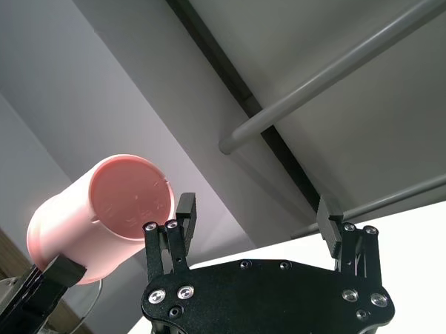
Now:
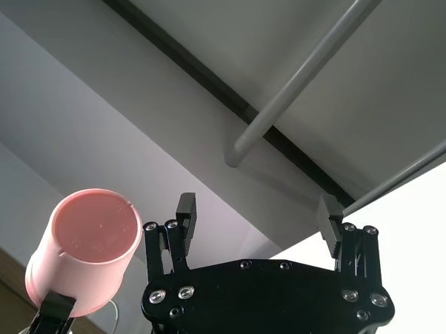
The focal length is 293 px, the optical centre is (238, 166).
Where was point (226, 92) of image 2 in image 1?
[232, 77]
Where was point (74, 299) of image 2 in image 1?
[85, 268]
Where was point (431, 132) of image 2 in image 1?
[418, 167]
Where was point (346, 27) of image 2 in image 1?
[374, 46]
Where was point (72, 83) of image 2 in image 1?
[79, 26]
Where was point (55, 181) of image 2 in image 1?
[33, 124]
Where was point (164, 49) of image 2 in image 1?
[180, 17]
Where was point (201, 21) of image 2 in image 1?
out of view
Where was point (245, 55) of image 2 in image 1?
[263, 46]
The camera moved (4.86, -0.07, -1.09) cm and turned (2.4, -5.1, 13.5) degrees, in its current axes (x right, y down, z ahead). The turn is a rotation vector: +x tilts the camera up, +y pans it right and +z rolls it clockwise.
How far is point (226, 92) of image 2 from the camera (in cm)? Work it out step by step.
Match in image 1: (232, 77)
Lens distortion: small
Corrected for the turn = (232, 77) rotated by (-2.4, 5.1, -13.5) degrees = (239, 91)
Disparity in x = 239 - 226 = 13 px
Pixels from centre = 239 - 238 = 1 px
Depth = (focal length * move right - pixels from centre * move ahead) / disparity = (293 * 4.86 - 1 * (-1.09)) / 13 = (1423.98 - (-1.09)) / 13 = 1425.07 / 13 = 109.6 cm
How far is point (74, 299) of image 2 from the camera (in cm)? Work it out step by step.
Match in image 1: (85, 268)
Lens distortion: small
Corrected for the turn = (85, 268) rotated by (-2.4, 5.1, -13.5) degrees = (143, 307)
Disparity in x = 143 - 74 = 69 px
Pixels from centre = 143 - 238 = -95 px
Depth = (focal length * move right - pixels from centre * move ahead) / disparity = (293 * 4.86 - (-95) * (-1.09)) / 69 = (1423.98 - 103.55) / 69 = 1320.43 / 69 = 19.1 cm
